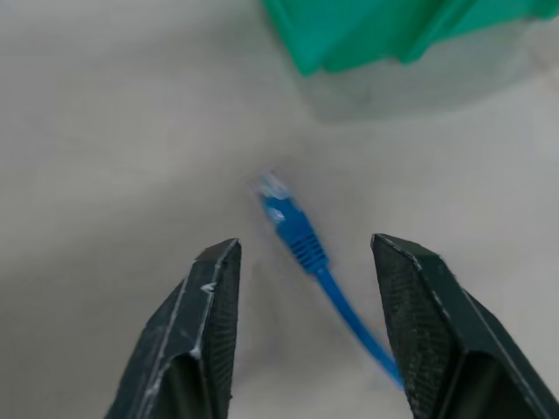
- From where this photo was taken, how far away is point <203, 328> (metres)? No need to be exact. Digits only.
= 0.06
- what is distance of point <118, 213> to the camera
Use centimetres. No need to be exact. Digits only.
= 12
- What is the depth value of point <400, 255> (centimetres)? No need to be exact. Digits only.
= 8
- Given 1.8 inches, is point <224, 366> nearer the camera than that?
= No.
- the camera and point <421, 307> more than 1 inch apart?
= Yes.
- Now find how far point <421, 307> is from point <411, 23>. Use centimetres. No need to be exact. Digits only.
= 10
